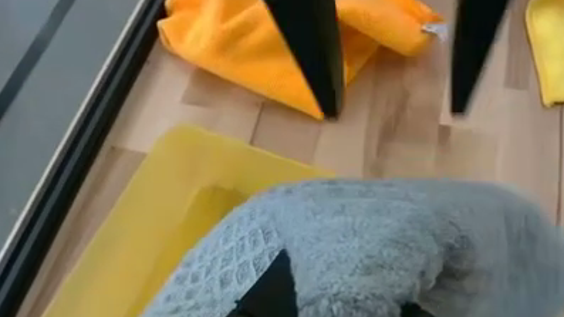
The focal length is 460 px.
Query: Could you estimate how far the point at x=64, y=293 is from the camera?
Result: 32.8cm.
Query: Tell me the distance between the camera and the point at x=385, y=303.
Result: 7.2cm.
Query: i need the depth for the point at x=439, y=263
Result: 9.0cm.
